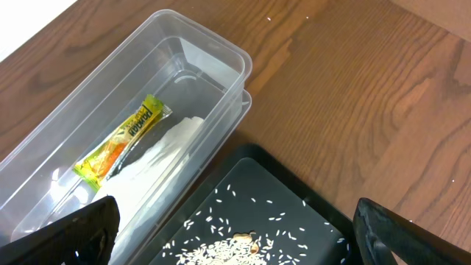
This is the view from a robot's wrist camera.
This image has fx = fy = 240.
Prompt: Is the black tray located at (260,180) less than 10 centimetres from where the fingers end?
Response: no

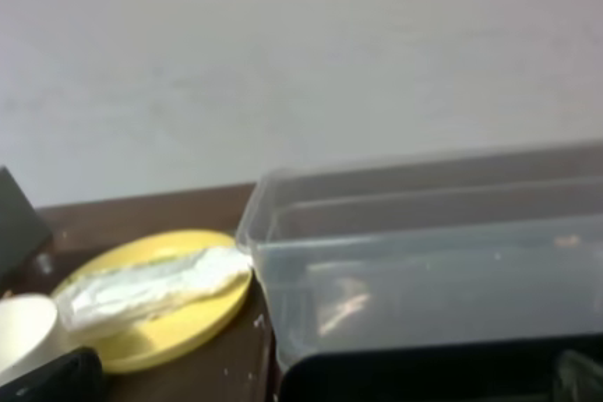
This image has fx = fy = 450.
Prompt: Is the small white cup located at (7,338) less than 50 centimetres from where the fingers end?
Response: yes

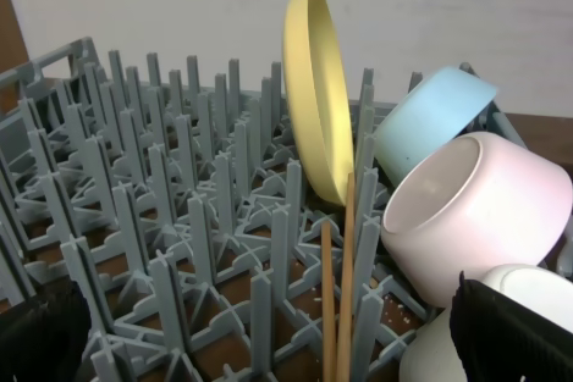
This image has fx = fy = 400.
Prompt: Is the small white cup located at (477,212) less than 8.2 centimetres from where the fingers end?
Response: no

